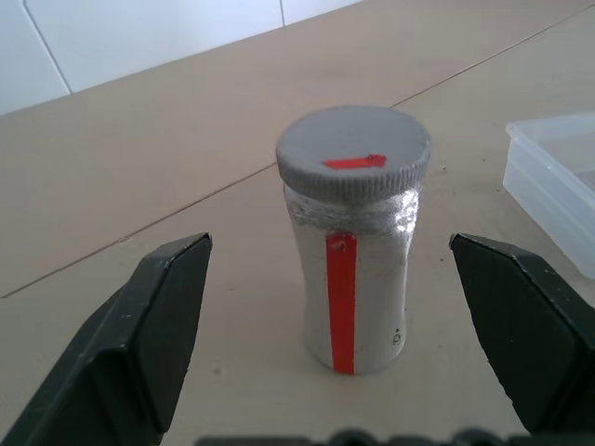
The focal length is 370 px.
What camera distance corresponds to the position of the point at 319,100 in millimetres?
422

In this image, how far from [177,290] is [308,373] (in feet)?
0.38

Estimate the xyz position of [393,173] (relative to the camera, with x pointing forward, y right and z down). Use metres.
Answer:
(0.099, 0.026, -0.014)

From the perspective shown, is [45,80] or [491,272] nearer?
[491,272]

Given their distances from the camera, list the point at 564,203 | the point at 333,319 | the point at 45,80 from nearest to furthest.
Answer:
1. the point at 333,319
2. the point at 564,203
3. the point at 45,80

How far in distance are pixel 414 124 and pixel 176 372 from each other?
0.318 feet

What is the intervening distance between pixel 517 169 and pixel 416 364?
0.15 meters

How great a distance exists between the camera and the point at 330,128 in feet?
0.40

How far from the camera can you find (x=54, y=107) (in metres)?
0.54

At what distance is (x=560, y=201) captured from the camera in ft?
0.65

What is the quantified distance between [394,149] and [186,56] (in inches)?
25.19

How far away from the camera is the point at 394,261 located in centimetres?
12.2

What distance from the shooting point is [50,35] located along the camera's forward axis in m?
0.51

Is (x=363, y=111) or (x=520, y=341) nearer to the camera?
(x=520, y=341)

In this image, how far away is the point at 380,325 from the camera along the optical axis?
0.14m

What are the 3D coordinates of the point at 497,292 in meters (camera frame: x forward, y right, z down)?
(0.082, 0.045, 0.015)

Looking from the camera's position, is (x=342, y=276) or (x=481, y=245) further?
(x=342, y=276)

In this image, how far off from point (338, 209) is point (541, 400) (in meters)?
0.06

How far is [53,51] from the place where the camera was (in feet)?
1.71

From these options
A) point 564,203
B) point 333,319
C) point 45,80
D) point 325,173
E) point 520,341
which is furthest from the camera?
point 45,80

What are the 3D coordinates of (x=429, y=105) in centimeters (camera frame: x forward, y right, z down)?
(37.9, 13.5, -12.5)

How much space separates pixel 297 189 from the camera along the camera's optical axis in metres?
0.11

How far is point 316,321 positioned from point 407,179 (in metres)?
0.07
